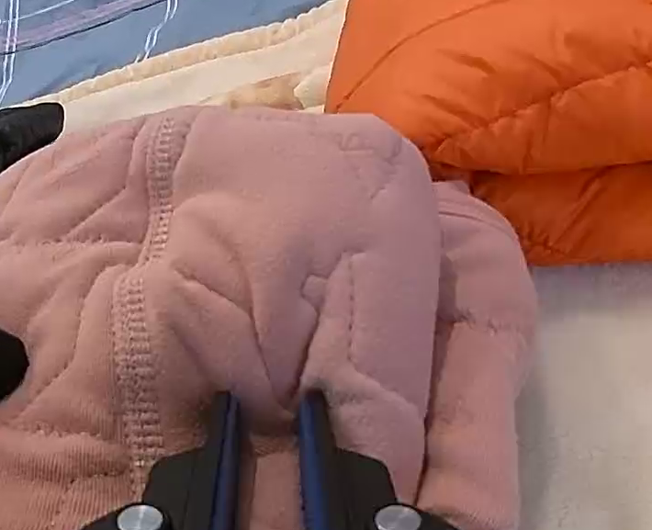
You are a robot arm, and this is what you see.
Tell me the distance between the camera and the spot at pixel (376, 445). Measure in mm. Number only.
108
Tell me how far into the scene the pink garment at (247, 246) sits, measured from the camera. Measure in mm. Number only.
125
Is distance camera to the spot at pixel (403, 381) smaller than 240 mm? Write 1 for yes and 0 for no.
1
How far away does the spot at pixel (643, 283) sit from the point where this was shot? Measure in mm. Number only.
181
